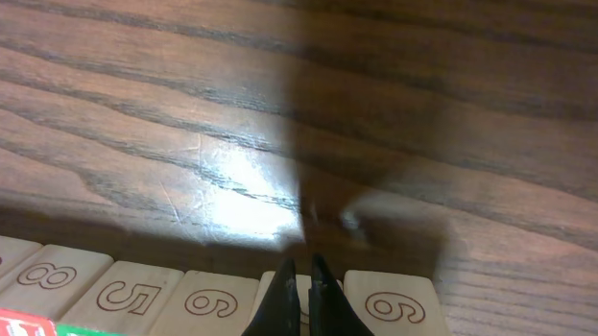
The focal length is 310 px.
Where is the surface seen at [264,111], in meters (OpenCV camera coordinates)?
(-0.010, -0.017, 0.092)

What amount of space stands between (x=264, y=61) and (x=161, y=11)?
1.23 inches

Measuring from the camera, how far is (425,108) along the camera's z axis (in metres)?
0.087

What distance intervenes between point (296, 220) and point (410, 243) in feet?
0.127

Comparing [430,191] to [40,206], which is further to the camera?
[40,206]

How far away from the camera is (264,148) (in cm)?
9.7

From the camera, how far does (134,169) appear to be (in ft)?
0.345

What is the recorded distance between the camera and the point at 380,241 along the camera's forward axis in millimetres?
105

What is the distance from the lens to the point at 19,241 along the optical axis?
122 millimetres

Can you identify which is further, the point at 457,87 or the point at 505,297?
the point at 505,297

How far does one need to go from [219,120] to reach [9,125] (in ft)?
0.248

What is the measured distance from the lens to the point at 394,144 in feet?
0.301

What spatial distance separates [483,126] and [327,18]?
0.170 ft

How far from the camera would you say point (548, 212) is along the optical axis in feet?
0.310

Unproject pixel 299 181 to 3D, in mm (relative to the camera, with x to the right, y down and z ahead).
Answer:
(0, 4, 100)

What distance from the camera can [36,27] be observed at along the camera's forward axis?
0.294ft

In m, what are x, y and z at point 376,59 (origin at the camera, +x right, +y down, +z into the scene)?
(0.021, -0.029, 0.083)

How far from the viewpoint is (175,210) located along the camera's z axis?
0.110 metres

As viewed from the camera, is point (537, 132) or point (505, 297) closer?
point (537, 132)

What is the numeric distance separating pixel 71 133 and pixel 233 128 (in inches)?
2.24
